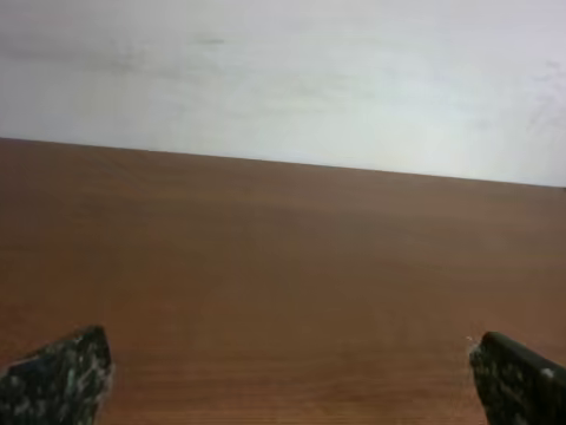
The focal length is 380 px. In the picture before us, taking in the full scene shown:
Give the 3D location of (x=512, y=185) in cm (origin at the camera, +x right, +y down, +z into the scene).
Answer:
(41.2, -4.8, 66.6)

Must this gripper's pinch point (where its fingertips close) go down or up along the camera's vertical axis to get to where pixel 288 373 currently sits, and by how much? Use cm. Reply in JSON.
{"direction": "down", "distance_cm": 8.6}

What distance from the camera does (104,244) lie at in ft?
1.269

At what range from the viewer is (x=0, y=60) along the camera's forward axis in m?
0.527

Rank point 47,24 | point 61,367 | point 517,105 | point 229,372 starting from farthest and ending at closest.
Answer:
point 517,105
point 47,24
point 229,372
point 61,367

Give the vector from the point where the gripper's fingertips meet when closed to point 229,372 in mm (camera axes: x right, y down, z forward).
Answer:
(-42, 82, 185)

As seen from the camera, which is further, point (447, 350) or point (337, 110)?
point (337, 110)

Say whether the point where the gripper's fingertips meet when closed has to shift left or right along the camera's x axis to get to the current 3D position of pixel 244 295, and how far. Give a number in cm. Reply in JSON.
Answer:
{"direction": "left", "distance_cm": 3.8}

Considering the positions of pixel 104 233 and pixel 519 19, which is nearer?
pixel 104 233

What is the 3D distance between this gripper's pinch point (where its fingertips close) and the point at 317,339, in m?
0.233

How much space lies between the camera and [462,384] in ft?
0.962

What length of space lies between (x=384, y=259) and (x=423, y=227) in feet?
0.349

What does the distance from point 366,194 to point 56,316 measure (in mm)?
410

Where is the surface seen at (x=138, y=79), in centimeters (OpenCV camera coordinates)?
(-20.4, -18.8, 55.0)

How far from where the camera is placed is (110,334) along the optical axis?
29.6 centimetres

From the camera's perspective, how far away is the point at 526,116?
615 mm

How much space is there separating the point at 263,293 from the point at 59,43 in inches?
17.45

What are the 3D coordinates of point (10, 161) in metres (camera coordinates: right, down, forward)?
(-0.355, -0.067, 0.512)

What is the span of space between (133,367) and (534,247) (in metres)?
0.494

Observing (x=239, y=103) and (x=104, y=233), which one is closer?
(x=104, y=233)

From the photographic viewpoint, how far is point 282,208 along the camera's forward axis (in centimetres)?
49.3

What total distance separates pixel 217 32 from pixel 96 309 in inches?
15.46

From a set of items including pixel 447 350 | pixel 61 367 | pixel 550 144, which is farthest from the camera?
pixel 550 144

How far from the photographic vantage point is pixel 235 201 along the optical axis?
19.44 inches

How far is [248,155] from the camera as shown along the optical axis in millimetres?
618

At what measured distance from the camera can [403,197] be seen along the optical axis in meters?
0.566

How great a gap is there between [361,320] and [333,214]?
7.24 inches
